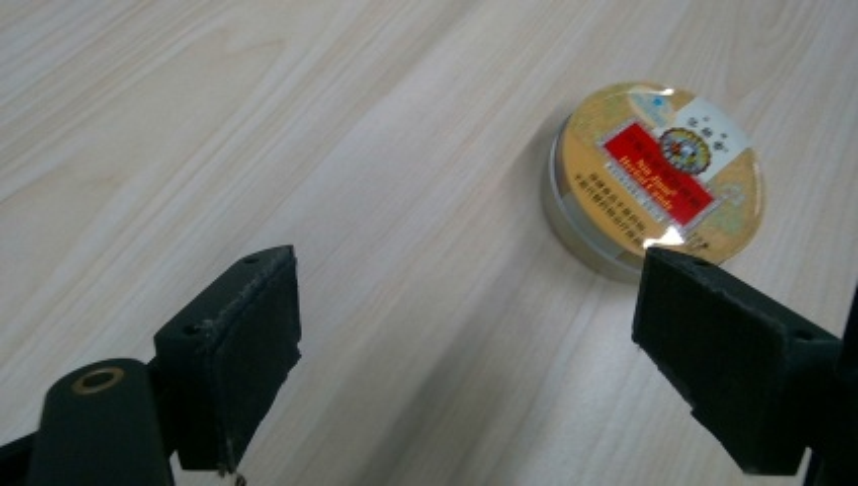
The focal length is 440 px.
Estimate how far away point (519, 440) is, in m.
0.14
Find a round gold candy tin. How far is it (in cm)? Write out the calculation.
Position in the image: (654, 183)
Edges: (545, 199), (753, 155)
Apparent size = sqrt((753 - 545)^2 + (199 - 155)^2) = 213 px
True size ≈ 7.3 cm
Distance from the camera = focal length * true size / apparent size = 440 * 7.3 / 213 = 15.1 cm
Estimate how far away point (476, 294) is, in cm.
14.9
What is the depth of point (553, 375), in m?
0.14
